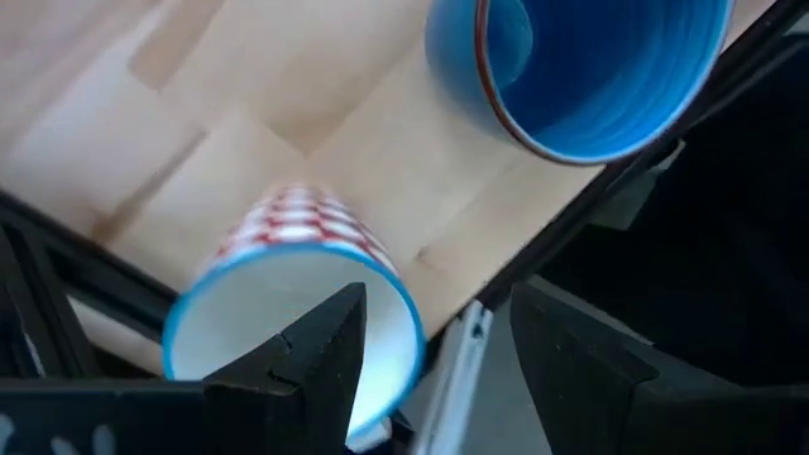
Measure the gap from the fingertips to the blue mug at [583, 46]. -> 14.5 cm
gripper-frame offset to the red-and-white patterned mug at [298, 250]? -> 4.3 cm to the left, then 0.8 cm up, then 1.7 cm forward
